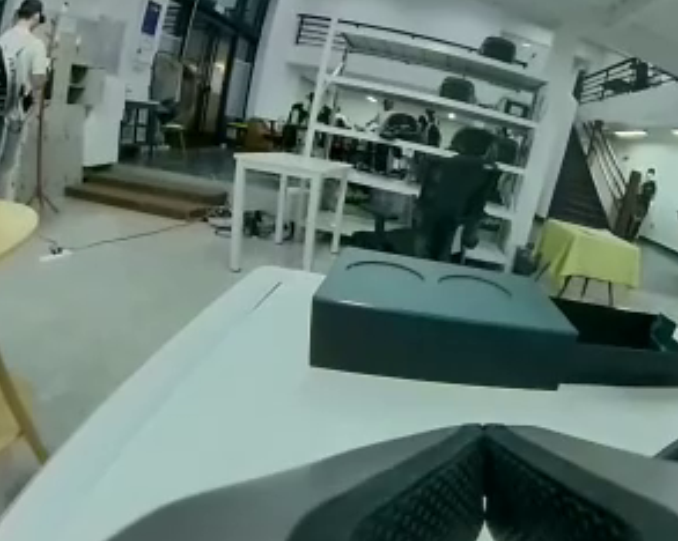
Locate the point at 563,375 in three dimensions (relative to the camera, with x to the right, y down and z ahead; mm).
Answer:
(215, 112, 290)

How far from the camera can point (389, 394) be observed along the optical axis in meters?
0.302

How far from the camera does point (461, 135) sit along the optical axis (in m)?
1.568

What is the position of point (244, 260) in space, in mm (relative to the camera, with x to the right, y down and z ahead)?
(-699, -74, 2731)

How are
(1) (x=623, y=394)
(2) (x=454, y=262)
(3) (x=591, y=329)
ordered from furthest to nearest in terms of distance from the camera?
(2) (x=454, y=262) > (3) (x=591, y=329) > (1) (x=623, y=394)

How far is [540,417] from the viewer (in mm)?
266

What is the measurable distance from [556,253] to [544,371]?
253.4 centimetres

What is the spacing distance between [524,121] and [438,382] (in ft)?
9.701

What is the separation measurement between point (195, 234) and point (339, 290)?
3.095m

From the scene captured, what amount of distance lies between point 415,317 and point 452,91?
300.3 centimetres

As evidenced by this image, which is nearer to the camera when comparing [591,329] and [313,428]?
[313,428]

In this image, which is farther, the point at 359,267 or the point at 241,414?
the point at 359,267

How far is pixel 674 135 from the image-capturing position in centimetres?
379.7

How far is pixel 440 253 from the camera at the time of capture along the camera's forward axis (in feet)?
5.911

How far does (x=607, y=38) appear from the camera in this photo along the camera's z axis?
7.879ft

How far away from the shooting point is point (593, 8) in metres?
2.313

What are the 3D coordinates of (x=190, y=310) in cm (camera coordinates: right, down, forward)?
(-82.0, 21.8, 202.8)

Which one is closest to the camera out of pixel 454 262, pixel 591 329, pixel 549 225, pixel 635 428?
pixel 635 428

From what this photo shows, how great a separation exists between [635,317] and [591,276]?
7.410ft

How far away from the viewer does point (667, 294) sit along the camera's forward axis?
2.915 m

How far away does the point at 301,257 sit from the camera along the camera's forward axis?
290.8 cm

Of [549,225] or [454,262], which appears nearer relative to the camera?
[454,262]

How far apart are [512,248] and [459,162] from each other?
187.7cm
